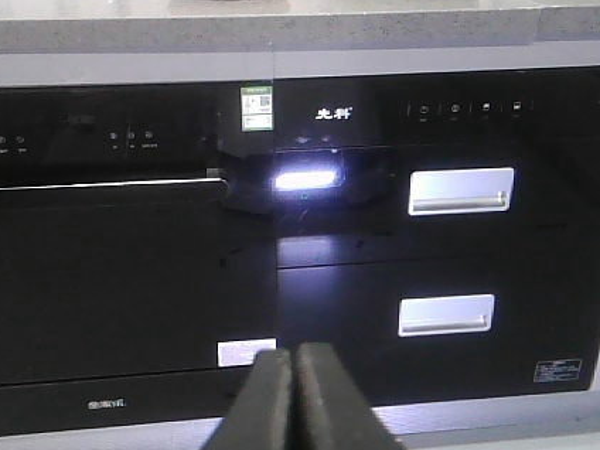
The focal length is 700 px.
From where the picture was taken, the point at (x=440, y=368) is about 126.7 cm away.
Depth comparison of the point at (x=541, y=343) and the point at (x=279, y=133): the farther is the point at (x=541, y=343).
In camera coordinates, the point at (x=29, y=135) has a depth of 96.4 cm.
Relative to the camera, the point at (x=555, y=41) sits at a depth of 99.6 cm.
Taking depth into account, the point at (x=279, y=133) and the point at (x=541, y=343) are 62.4 cm apart.
